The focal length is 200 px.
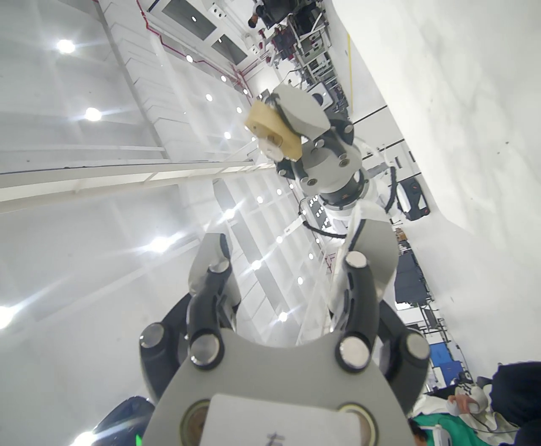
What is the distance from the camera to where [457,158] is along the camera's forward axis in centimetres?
29.1

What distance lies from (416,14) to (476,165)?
0.200m

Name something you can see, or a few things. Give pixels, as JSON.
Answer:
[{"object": "lock", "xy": [273, 127]}]

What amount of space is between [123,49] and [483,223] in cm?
603.9

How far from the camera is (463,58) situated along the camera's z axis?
0.581 ft

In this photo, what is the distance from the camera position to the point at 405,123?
0.438 meters

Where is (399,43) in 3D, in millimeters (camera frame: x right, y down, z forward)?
(192, -267, 290)

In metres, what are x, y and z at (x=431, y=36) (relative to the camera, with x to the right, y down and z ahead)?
(0.177, -0.204, 0.207)

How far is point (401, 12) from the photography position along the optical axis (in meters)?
0.237

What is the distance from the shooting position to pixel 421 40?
0.756 ft

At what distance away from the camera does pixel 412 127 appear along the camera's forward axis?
41.0 cm

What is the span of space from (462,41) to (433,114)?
15.0 cm

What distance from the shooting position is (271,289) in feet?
16.334

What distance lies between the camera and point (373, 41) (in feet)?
1.239
